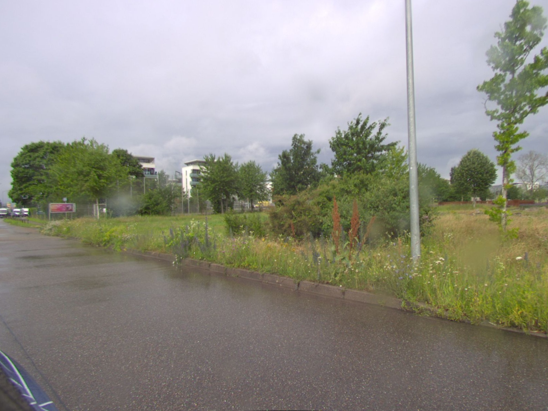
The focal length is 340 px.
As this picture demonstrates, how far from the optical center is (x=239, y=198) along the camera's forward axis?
59.3 metres

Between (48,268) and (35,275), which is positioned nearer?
(35,275)

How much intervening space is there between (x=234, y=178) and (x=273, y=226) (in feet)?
133

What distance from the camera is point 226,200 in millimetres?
57906

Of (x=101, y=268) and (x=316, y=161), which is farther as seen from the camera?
(x=316, y=161)

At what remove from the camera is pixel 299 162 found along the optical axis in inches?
1504

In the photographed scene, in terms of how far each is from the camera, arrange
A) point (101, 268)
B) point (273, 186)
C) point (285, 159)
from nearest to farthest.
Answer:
point (101, 268) → point (285, 159) → point (273, 186)

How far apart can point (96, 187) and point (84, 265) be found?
79.5ft

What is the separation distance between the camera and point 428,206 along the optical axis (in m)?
8.30

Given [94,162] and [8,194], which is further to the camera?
[8,194]

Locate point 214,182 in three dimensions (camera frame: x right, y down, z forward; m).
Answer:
(-8.79, -3.34, 51.67)

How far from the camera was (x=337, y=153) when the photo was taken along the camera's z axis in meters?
16.8

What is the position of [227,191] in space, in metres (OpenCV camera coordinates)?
(-6.59, -1.99, 49.08)

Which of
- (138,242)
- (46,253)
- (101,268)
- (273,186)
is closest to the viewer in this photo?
(138,242)

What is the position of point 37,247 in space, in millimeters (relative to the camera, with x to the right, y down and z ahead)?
(-10044, 1730, 15039)

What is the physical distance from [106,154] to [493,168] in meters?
46.6

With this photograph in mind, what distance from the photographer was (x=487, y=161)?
4157 centimetres

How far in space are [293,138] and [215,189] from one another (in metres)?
16.5

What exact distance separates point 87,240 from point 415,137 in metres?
15.1

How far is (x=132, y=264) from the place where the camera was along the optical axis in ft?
40.9

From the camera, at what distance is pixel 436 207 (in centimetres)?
861

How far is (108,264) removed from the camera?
14.4 meters

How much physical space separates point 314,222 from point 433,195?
136 inches
